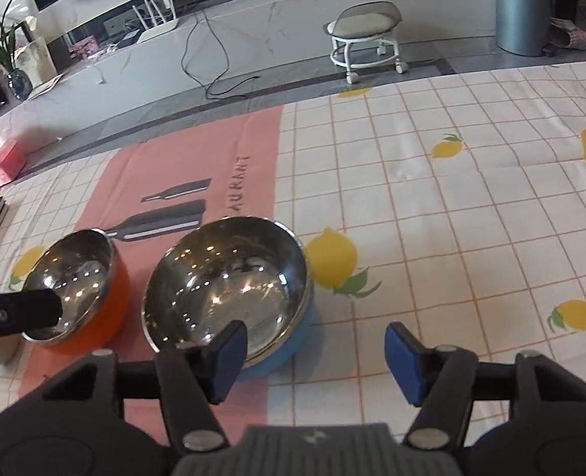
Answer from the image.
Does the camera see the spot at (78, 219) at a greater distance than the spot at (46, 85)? nope
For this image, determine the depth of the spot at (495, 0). 1279mm
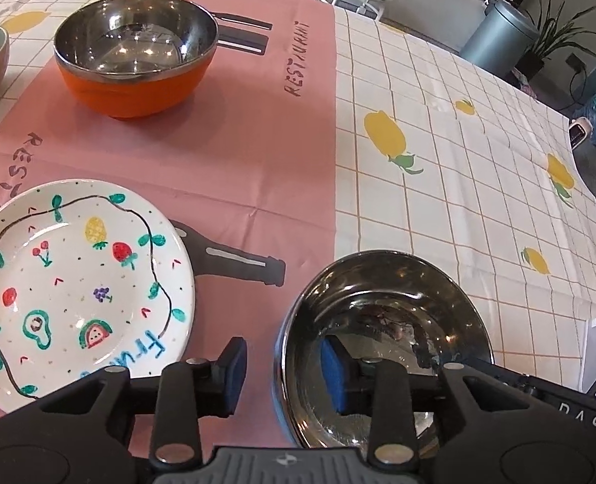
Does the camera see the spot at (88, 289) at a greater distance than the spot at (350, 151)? nope
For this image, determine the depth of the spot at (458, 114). 440mm
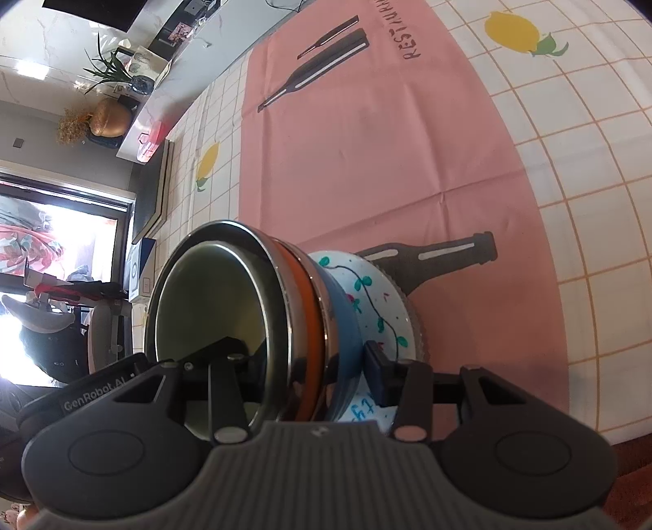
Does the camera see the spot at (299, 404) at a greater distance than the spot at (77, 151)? nope
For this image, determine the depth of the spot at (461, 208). 188mm
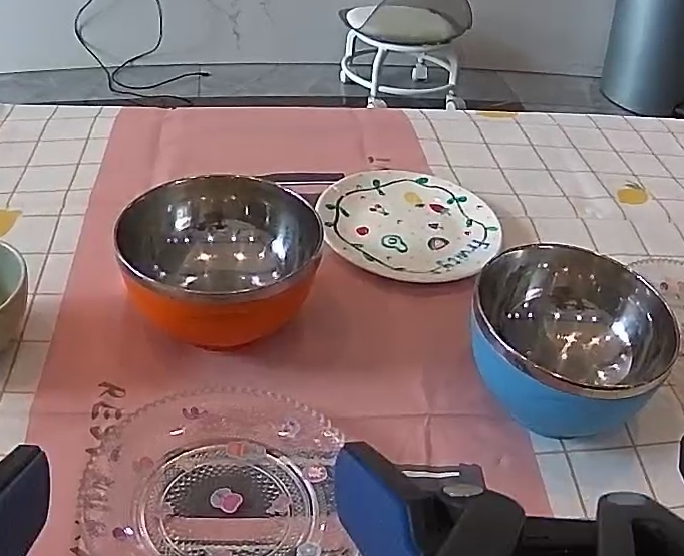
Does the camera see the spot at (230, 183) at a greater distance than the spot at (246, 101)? nope
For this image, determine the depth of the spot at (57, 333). 466mm
